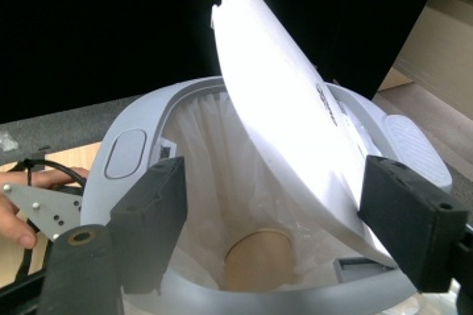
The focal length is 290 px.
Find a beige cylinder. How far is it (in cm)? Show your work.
Position in the image: (257, 260)
Edge pixels: (224, 260), (294, 260)
Size in pixels = 294 − 224 = 70 px
Real size ≈ 7.3 cm
Distance = focal length × real size / size in pixels = 290 × 7.3 / 70 = 30.2 cm
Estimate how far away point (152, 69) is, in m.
1.456
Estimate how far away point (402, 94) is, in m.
1.912
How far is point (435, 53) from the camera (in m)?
1.420
